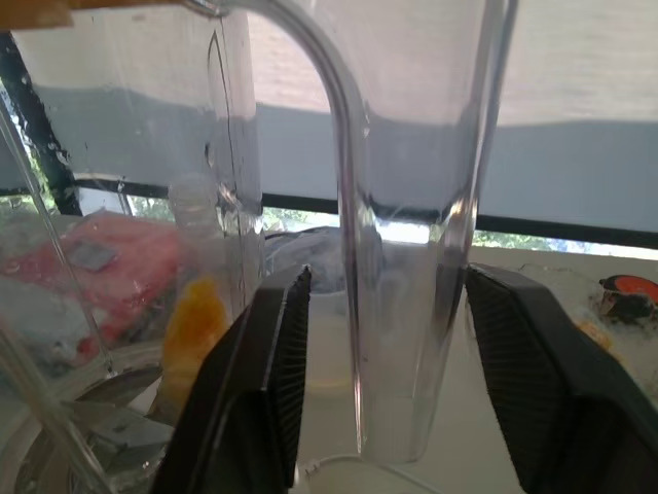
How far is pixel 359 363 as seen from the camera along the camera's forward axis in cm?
10.8

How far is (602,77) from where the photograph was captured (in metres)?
0.580

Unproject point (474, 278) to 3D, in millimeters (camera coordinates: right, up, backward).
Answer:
(33, -8, -89)

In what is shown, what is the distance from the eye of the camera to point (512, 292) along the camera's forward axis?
2.90 inches

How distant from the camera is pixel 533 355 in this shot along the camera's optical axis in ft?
0.212

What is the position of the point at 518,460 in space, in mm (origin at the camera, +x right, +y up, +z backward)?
(34, -39, -72)

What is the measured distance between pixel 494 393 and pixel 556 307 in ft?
0.078

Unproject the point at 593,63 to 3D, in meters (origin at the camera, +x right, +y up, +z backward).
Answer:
(0.380, 0.253, -0.573)

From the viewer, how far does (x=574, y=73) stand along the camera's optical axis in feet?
1.918

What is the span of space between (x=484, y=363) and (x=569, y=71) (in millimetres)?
651

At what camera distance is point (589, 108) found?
60.6cm

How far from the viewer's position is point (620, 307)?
0.409 meters

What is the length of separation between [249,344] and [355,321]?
41 mm

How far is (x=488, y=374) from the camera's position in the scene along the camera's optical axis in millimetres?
85

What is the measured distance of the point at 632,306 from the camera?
41.3cm
